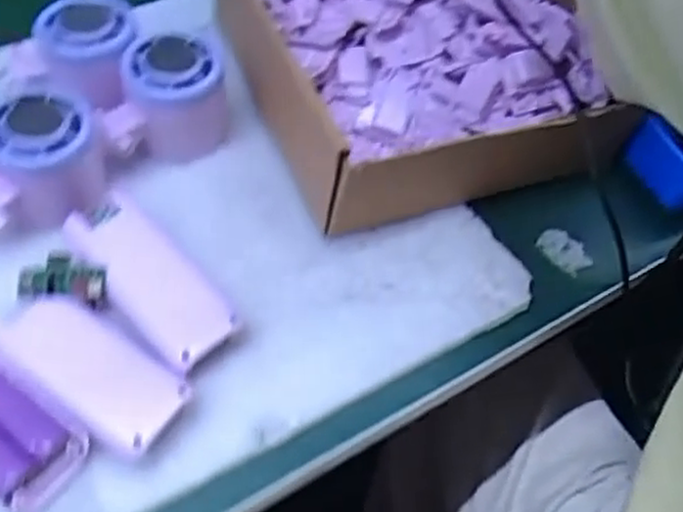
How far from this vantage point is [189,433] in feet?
1.134

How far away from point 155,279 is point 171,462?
8.7 cm

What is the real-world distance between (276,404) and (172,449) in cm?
5.1

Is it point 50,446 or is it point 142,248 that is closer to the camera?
point 50,446

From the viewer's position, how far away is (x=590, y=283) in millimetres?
426

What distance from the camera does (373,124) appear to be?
0.438 metres

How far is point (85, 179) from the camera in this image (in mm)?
397

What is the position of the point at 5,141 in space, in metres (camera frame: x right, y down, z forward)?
(-0.163, -0.056, 0.364)

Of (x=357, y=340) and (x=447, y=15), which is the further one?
(x=447, y=15)

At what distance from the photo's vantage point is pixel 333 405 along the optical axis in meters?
0.367

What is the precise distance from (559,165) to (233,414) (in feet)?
0.775

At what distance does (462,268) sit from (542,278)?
46 millimetres

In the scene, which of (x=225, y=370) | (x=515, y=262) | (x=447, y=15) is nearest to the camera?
(x=225, y=370)

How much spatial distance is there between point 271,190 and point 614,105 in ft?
0.639

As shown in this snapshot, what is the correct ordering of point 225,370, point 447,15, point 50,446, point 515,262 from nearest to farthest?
1. point 50,446
2. point 225,370
3. point 515,262
4. point 447,15

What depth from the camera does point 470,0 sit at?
1.509 ft

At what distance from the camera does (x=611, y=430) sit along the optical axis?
1.816 ft

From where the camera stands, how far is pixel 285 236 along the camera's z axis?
1.377 feet

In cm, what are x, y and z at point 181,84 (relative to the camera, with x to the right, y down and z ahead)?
(-8.4, -9.0, 39.4)

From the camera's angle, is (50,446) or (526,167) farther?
(526,167)

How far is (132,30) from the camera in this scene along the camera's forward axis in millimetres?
416

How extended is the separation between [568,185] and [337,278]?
159 millimetres

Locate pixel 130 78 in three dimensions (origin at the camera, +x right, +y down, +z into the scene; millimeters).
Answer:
(-112, -94, 396)
